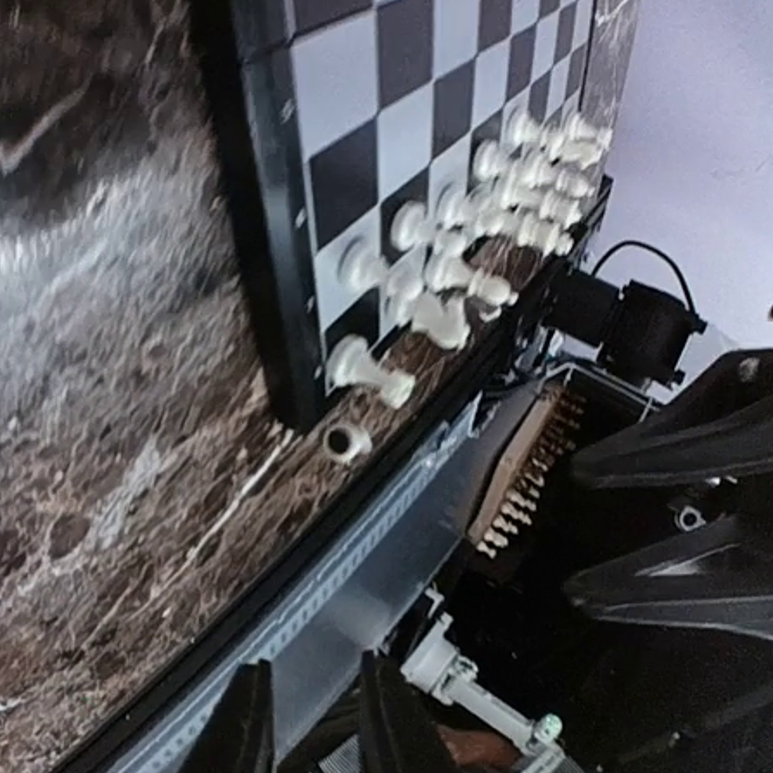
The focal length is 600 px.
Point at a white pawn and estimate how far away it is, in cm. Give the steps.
Location: (350, 367)
Opposite edges: (334, 350), (403, 403)
Size in the image = sqrt((403 - 334)^2 + (403 - 350)^2) = 87 px
True size: about 2.9 cm
Depth = focal length * true size / size in the image = 600 * 2.9 / 87 = 20.0 cm
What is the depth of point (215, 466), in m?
0.21
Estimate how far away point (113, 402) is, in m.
0.15
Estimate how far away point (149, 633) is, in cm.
22.8
